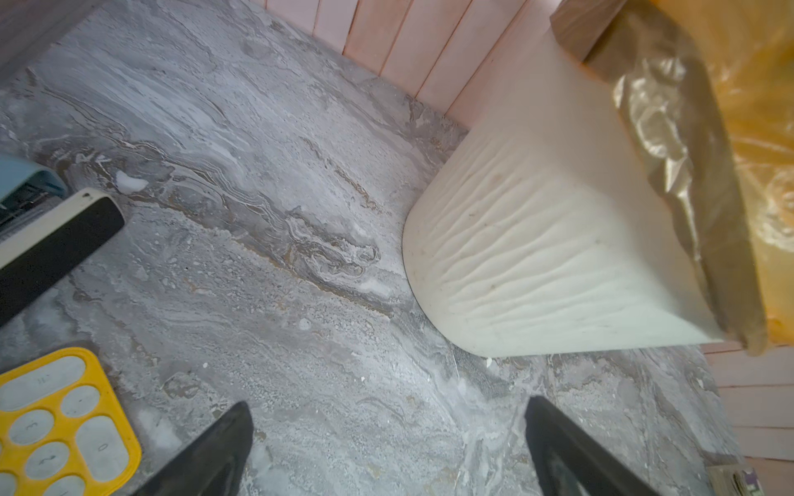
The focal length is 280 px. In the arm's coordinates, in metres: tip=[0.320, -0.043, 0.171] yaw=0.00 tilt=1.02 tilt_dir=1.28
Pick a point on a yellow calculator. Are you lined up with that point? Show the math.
Yellow calculator: at (70, 448)
Spot straight below the gripper: (298, 417)
Error right in the picture ≈ -0.127 m
Error up in the picture ≈ -0.015 m
Picture right, in the arm's axes = (cos(yaw), sin(yaw)) = (cos(0.00), sin(0.00)) = (1.000, 0.000)
Picture up, in the arm's axes = (-sin(yaw), cos(yaw)) = (0.000, 1.000)
Move = error right × picture right + error up × picture up = -0.127 × (1.000, 0.000) + (-0.015) × (0.000, 1.000) = (-0.127, -0.015) m
New position = tip + move = (0.320, -0.043) + (-0.127, -0.015) = (0.193, -0.058) m
Length of the move = √((-0.127)² + (-0.015)²) = 0.128 m
Lined up (within 0.02 m)? 0.128 ≥ 0.02, so no
